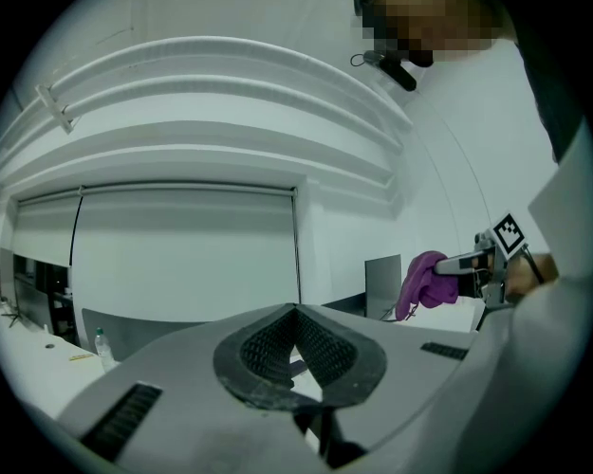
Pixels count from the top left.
### Could you estimate how far the spot at (365, 252) is from the camera?
Maybe 1016 millimetres.

### Compute the depth of the spot at (199, 154) in camera coordinates.
The camera is 646 millimetres from the spot at (199, 154).

### How far do you reckon the spot at (199, 154) is from the spot at (414, 201)?
It's about 1749 millimetres.

### Which is farther out, the spot at (414, 201) or the spot at (222, 137)?
The spot at (414, 201).

### What's the distance to the spot at (193, 269) from the camera position?
About 715 millimetres.

### How far off is the spot at (167, 261) from whoever took this picture?
Its depth is about 659 millimetres.

### does the camera sit more than 2000 millimetres from the spot at (260, 155)
no

